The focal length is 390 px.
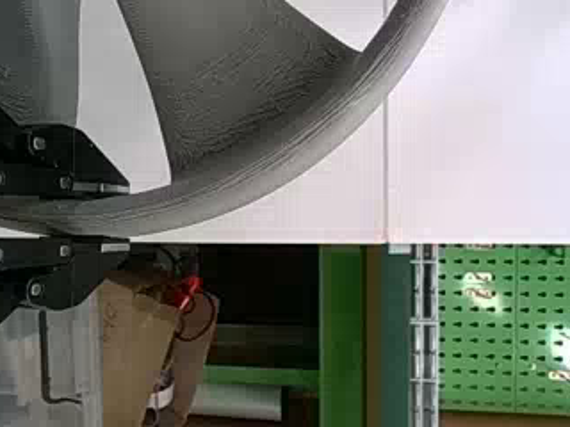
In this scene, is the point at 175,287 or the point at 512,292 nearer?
the point at 175,287

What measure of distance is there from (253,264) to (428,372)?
61.9 cm

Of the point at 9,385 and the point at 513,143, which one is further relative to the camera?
the point at 9,385

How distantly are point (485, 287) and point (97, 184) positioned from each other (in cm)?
125.6

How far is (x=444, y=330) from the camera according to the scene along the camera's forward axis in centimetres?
117.9

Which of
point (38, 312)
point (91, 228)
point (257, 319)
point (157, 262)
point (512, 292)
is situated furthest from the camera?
point (257, 319)

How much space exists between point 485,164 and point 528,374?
43.43 inches

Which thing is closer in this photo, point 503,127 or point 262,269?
point 503,127

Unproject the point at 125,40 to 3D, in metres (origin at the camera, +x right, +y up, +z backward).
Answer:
(-0.166, 0.182, -0.400)

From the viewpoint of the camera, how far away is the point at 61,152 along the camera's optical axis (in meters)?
0.115

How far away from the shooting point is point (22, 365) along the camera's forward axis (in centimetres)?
69.7

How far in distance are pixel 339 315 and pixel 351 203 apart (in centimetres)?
19.1

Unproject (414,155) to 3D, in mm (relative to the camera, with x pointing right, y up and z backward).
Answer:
(122, 55, -365)

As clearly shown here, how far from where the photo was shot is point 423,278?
104.6 centimetres

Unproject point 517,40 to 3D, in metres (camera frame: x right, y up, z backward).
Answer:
(0.215, 0.161, -0.354)

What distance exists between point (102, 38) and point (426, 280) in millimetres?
939

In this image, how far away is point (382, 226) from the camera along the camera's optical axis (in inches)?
14.48

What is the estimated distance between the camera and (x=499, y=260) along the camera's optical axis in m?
1.157

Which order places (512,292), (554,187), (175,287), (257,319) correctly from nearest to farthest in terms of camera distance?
1. (554,187)
2. (175,287)
3. (512,292)
4. (257,319)

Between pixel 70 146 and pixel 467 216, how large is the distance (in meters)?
0.339

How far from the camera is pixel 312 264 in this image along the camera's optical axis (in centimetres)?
127.6

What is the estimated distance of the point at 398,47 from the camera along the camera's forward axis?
116 mm

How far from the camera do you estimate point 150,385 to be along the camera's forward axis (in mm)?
706
